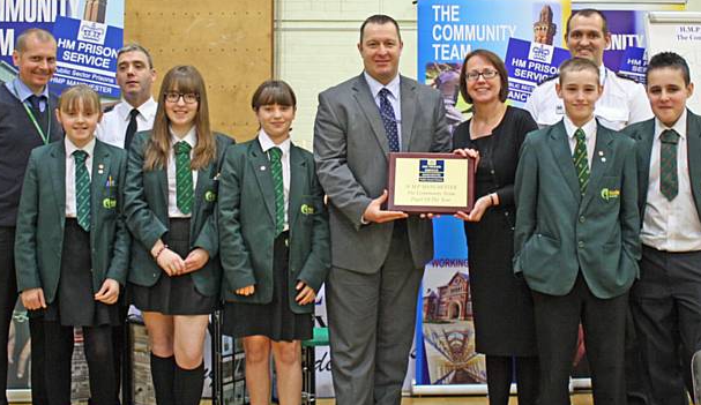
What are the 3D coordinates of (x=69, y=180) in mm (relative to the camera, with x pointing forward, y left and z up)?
(3102, 1135, 89)

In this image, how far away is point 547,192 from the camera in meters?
2.85

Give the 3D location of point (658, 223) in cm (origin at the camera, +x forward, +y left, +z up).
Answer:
(297, -120, -8)

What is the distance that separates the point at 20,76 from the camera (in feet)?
11.1

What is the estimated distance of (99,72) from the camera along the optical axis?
417 cm

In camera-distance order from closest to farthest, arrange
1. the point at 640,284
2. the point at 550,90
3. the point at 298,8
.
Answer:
the point at 640,284 < the point at 550,90 < the point at 298,8

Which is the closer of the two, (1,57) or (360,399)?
(360,399)

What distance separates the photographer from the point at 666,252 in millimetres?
2964

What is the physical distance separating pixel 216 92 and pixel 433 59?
1466mm

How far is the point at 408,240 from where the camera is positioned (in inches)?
123

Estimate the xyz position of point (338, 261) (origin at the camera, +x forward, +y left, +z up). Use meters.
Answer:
(3.11, 0.05, -0.24)

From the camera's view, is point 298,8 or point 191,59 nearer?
point 191,59

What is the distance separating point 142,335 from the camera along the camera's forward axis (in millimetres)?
3919

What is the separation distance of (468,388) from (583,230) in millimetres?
1757

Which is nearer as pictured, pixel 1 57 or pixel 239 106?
pixel 1 57

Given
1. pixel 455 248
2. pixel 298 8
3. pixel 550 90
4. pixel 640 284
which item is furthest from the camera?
pixel 298 8

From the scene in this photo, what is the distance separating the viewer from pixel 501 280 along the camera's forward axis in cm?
306

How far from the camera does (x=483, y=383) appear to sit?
4.30m

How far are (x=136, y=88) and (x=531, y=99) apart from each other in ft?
6.13

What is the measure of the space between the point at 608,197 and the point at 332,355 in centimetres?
127

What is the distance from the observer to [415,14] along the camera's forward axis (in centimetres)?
604

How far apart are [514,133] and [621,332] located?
888 mm

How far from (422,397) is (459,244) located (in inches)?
35.0
